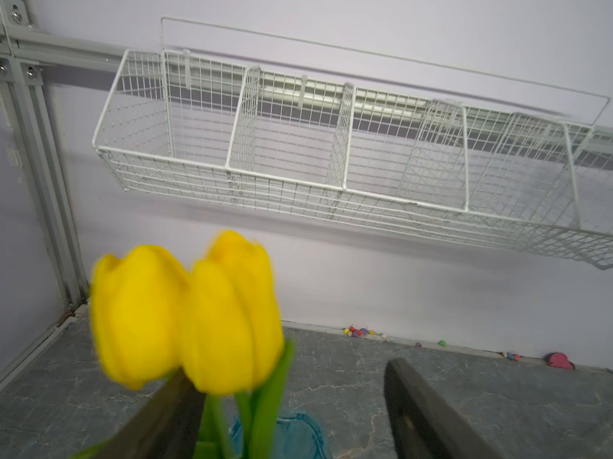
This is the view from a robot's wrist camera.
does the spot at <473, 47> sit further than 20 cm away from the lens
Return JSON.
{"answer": true}
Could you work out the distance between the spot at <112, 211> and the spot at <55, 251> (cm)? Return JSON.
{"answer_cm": 12.1}
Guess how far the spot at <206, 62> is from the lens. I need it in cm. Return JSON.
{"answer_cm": 31.1}
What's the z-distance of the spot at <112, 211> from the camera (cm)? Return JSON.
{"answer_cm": 43.6}
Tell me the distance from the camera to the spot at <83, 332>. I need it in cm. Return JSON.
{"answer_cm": 39.9}
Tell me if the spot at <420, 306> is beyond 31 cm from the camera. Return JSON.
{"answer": true}
